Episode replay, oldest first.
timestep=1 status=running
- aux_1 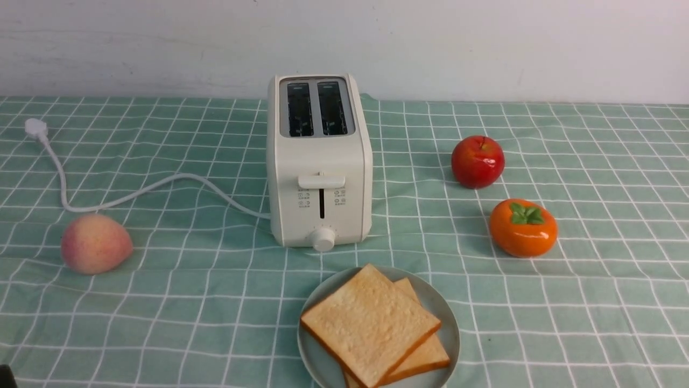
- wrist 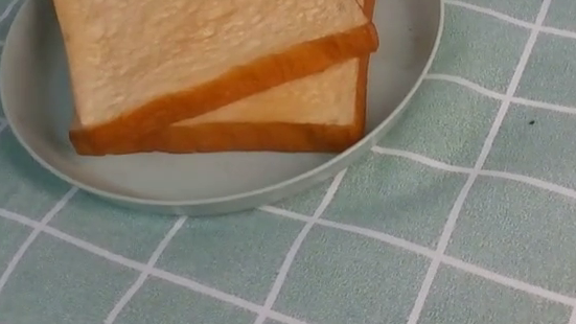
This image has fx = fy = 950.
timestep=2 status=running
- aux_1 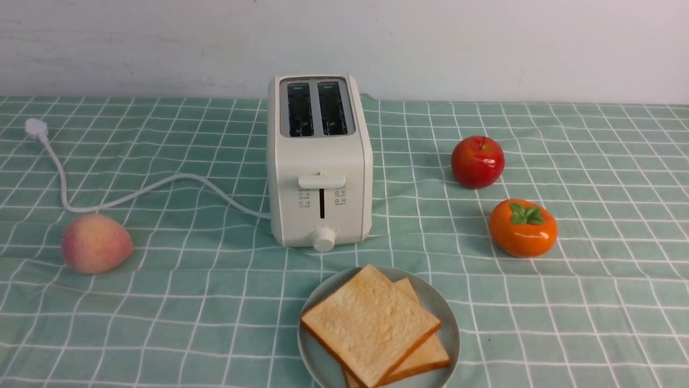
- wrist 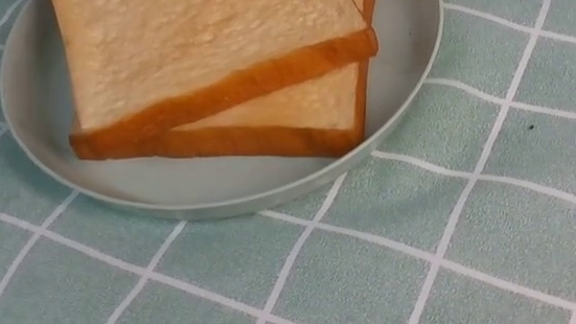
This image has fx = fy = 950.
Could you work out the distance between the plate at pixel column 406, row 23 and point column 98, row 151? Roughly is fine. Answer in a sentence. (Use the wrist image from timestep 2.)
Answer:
Between the plate at pixel column 406, row 23 and point column 98, row 151, the distance is 0.14 metres.
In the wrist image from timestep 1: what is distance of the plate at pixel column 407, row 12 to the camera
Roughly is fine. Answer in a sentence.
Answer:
From where the picture was taken, the plate at pixel column 407, row 12 is about 0.40 metres away.
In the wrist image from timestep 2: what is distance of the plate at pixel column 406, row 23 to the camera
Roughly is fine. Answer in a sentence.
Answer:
The camera is separated from the plate at pixel column 406, row 23 by 0.40 metres.
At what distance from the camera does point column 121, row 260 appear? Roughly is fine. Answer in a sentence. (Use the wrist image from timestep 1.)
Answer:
The distance from the camera to point column 121, row 260 is 0.35 metres.
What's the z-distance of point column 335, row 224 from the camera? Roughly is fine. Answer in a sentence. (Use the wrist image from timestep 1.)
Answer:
Point column 335, row 224 is at a depth of 0.34 metres.
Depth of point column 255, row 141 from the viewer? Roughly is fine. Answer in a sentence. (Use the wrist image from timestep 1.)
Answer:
The distance from the camera to point column 255, row 141 is 0.36 metres.
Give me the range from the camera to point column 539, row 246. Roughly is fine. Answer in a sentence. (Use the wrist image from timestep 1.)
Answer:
From where the picture was taken, point column 539, row 246 is about 0.32 metres away.
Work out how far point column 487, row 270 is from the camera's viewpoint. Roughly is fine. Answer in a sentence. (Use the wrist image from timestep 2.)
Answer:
From where the picture was taken, point column 487, row 270 is about 0.32 metres away.
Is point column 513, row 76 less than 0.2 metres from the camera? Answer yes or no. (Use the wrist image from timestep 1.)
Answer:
no
